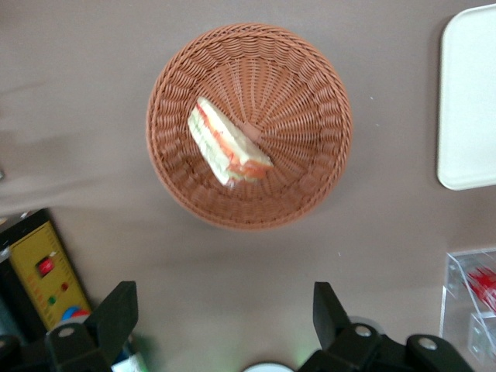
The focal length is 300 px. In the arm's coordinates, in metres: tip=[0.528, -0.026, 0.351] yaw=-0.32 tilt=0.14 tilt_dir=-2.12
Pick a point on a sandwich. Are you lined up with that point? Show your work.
Sandwich: pixel (226, 142)
Spot straight below the gripper: (245, 176)
Gap right in the image ≈ -0.024 m
Gap up in the image ≈ 0.041 m
Image right, in the arm's axes = (cos(yaw), sin(yaw)) = (cos(-0.32), sin(-0.32)) = (0.949, -0.315)
Image up, in the arm's axes = (-sin(yaw), cos(yaw)) = (0.315, 0.949)
Move = gap right × image right + gap up × image up = -0.024 × (0.949, -0.315) + 0.041 × (0.315, 0.949) = (-0.010, 0.046) m
Target = tip + move = (0.528, -0.026) + (-0.010, 0.046) = (0.518, 0.020) m
Length of the move = √((-0.010)² + 0.046²) = 0.047 m
Lined up (within 0.02 m)? 0.047 ≥ 0.02, so no
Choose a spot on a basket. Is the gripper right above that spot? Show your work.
Basket: pixel (310, 93)
Spot straight below the gripper: (245, 176)
Gap right in the image ≈ 0.094 m
Gap up in the image ≈ 0.101 m
Image right, in the arm's axes = (cos(yaw), sin(yaw)) = (cos(-0.32), sin(-0.32)) = (0.949, -0.315)
Image up, in the arm's axes = (-sin(yaw), cos(yaw)) = (0.315, 0.949)
Move = gap right × image right + gap up × image up = 0.094 × (0.949, -0.315) + 0.101 × (0.315, 0.949) = (0.121, 0.066) m
Target = tip + move = (0.528, -0.026) + (0.121, 0.066) = (0.649, 0.040) m
Length of the move = √(0.121² + 0.066²) = 0.138 m
Lined up (within 0.02 m)? 0.138 ≥ 0.02, so no
